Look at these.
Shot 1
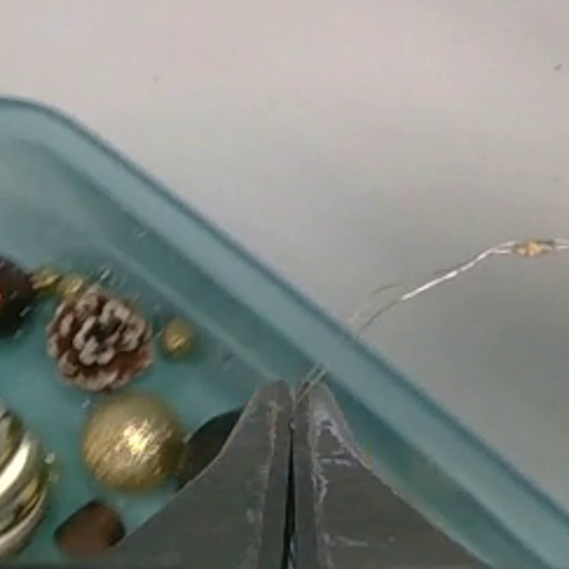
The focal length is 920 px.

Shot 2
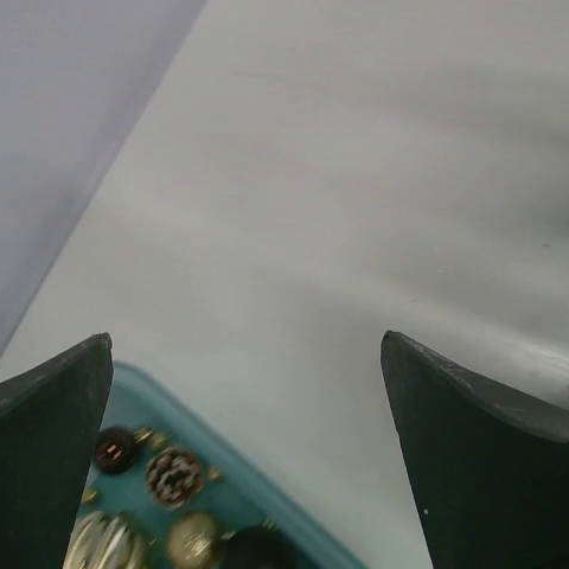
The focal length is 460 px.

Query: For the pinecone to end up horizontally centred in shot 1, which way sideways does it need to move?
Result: right
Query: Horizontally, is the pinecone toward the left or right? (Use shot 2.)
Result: left
